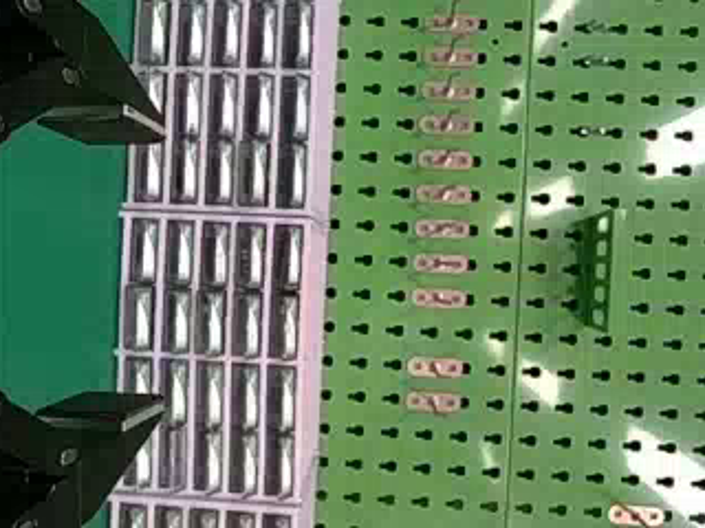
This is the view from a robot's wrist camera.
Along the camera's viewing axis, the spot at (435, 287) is 26.7in out.
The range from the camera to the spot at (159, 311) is 21.6in.
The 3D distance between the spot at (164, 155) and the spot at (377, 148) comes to 11.3in.
